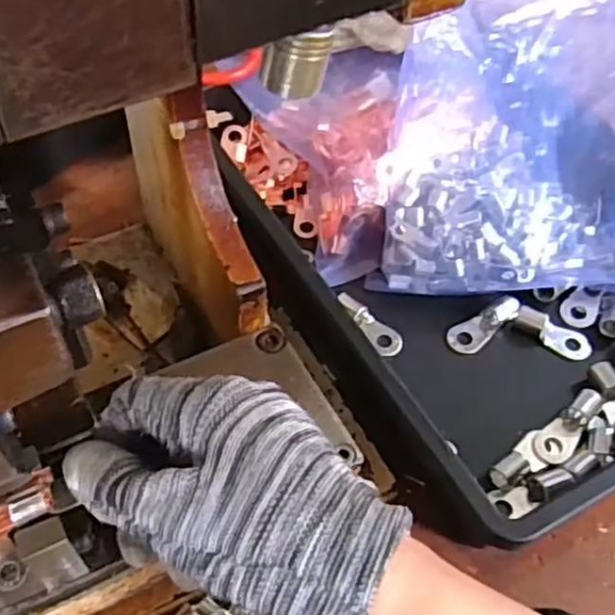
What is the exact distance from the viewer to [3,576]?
0.227 m

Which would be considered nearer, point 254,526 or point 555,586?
point 254,526

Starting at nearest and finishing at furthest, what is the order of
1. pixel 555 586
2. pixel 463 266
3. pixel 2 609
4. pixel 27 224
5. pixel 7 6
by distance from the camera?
pixel 7 6 → pixel 27 224 → pixel 2 609 → pixel 555 586 → pixel 463 266

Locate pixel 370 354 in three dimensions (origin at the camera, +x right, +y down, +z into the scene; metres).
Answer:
(0.033, 0.026, 0.369)

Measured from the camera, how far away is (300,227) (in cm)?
50.1

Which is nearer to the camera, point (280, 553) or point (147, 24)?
point (147, 24)

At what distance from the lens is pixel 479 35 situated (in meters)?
0.444

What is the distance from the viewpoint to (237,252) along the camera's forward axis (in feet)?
1.144

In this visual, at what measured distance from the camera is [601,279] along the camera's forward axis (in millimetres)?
457

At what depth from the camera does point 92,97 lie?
124 mm

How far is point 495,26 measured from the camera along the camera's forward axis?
0.446 m

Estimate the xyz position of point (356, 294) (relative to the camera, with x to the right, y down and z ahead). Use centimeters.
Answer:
(3.2, -0.8, 47.8)

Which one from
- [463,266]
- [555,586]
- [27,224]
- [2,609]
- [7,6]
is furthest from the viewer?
[463,266]

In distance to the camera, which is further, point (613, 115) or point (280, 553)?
point (613, 115)

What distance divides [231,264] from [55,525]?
0.523 ft

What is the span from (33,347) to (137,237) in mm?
332

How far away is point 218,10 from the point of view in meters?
0.124

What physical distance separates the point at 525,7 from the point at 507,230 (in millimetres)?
135

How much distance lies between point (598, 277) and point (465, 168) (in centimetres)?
11.0

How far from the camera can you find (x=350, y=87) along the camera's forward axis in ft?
1.721

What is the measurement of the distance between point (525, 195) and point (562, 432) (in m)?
0.156

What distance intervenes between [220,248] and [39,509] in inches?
6.37

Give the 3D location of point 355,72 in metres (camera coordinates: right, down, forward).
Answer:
(0.033, -0.167, 0.519)
